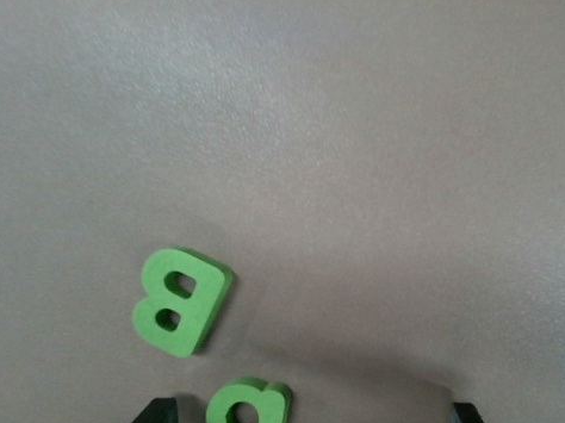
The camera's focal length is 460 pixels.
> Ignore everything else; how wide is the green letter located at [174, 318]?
2.4 centimetres.
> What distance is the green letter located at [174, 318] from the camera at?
14.8 centimetres.
